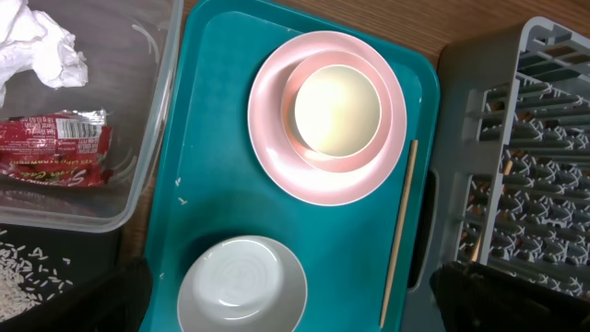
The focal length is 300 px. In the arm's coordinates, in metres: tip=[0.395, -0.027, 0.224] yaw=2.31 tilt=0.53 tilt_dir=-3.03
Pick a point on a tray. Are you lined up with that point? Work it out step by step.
Tray: pixel (336, 286)
Going straight down, the gripper lands at: (224, 191)
Offset right in the picture ≈ 0.132 m
Offset up in the picture ≈ -0.119 m
Picture right, in the arm's axes = (cos(yaw), sin(yaw)) = (cos(2.31), sin(2.31)) = (-0.674, 0.739)
Picture up, in the arm's axes = (-sin(yaw), cos(yaw)) = (-0.739, -0.674)
Move = offset right * picture right + offset up * picture up = 0.132 * (-0.674, 0.739) + (-0.119) * (-0.739, -0.674) = (-0.001, 0.178) m
Target = tip + move = (0.395, -0.027) + (-0.001, 0.178) = (0.394, 0.151) m
Distance to move = sqrt((-0.001)^2 + 0.178^2) = 0.178 m
Lined up (within 0.02 m)? 0.178 >= 0.02, so no
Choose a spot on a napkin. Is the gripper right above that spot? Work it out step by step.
Napkin: pixel (41, 46)
Going straight down, the gripper lands at: (224, 191)
Offset right in the picture ≈ -0.142 m
Offset up in the picture ≈ 0.122 m
Picture right, in the arm's axes = (cos(yaw), sin(yaw)) = (cos(2.31), sin(2.31)) = (-0.674, 0.739)
Picture up, in the arm's axes = (-sin(yaw), cos(yaw)) = (-0.739, -0.674)
Move = offset right * picture right + offset up * picture up = -0.142 * (-0.674, 0.739) + 0.122 * (-0.739, -0.674) = (0.006, -0.187) m
Target = tip + move = (0.395, -0.027) + (0.006, -0.187) = (0.401, -0.214) m
Distance to move = sqrt(0.006^2 + (-0.187)^2) = 0.187 m
Lined up (within 0.02 m)? 0.187 >= 0.02, so no
